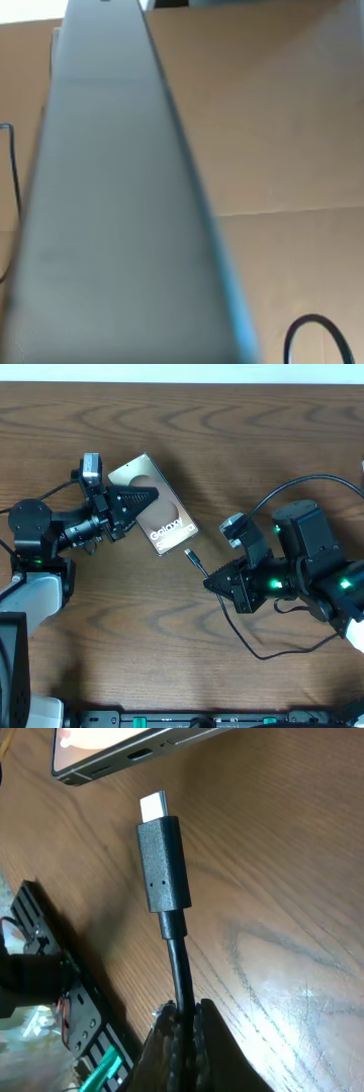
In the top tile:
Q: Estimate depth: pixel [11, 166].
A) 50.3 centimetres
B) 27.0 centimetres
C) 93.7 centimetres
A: C)
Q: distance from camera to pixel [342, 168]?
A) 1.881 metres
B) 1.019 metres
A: B)
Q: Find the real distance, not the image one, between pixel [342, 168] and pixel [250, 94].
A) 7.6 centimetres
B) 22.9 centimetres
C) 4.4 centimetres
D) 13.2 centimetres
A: B)
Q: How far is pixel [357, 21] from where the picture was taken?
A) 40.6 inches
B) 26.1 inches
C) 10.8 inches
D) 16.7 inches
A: A)
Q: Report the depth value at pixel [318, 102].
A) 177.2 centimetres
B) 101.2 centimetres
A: B)
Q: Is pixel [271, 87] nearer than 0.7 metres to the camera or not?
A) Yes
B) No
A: B)
